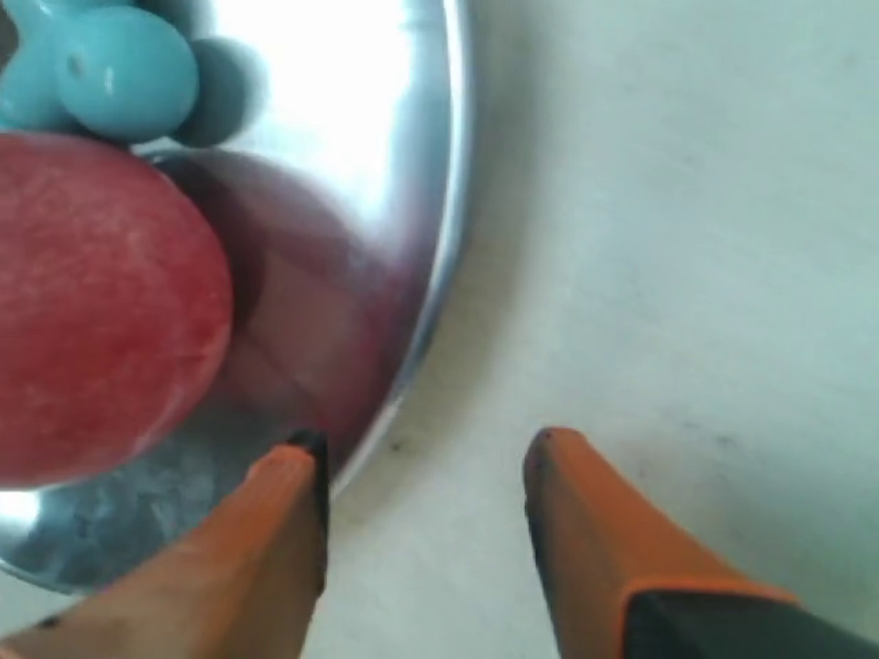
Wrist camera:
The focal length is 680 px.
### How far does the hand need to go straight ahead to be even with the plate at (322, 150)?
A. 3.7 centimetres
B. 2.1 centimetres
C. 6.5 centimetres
C

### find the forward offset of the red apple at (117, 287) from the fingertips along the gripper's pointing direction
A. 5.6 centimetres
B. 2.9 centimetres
B

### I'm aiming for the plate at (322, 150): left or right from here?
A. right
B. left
B

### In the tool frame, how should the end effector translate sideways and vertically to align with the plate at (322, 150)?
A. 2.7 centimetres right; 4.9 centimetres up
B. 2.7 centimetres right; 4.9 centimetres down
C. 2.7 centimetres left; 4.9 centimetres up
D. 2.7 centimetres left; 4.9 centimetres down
C

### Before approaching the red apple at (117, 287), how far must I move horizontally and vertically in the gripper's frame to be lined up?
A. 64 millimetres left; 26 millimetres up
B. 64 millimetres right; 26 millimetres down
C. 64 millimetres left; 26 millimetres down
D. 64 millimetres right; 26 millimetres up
A

